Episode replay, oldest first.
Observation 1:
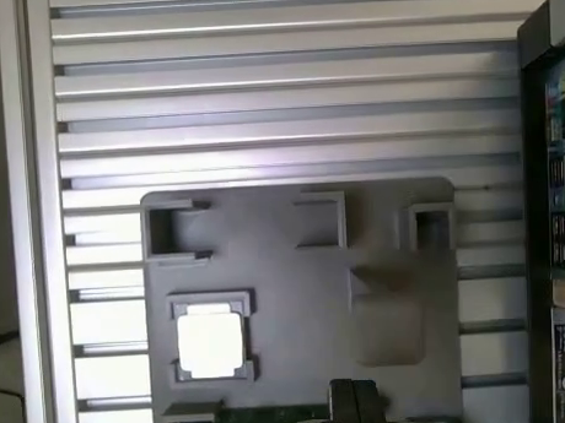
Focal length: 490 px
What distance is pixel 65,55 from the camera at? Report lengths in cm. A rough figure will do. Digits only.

35

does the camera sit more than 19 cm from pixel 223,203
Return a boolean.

True

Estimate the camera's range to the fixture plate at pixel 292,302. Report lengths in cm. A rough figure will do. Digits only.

33

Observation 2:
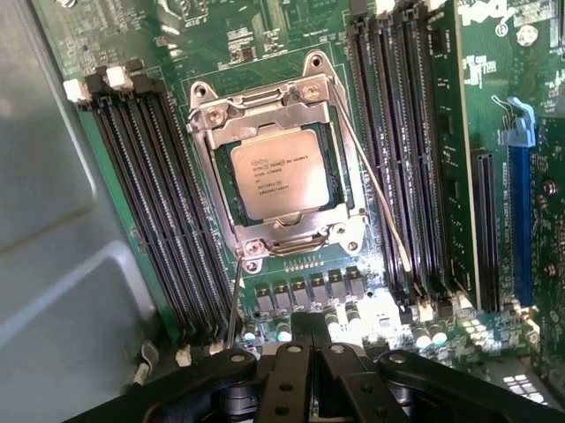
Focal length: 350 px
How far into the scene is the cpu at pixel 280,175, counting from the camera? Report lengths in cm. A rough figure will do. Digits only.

17

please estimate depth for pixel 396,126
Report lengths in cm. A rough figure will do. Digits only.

17

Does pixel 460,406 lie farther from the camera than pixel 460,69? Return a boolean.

False

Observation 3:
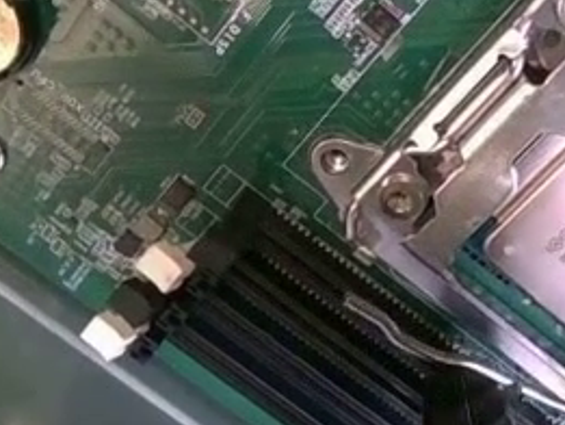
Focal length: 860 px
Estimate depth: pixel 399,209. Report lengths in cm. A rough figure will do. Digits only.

15

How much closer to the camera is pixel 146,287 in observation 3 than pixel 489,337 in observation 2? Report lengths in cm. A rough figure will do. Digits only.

4

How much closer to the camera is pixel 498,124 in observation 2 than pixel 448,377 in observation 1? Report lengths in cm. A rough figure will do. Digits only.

15

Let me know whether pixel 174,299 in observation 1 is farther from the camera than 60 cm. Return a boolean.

False

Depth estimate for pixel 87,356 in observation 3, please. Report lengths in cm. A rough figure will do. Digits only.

19

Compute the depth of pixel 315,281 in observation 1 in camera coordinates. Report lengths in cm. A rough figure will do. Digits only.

33

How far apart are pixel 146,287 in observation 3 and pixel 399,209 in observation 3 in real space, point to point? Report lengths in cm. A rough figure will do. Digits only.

5

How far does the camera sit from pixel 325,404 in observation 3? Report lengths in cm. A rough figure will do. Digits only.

18

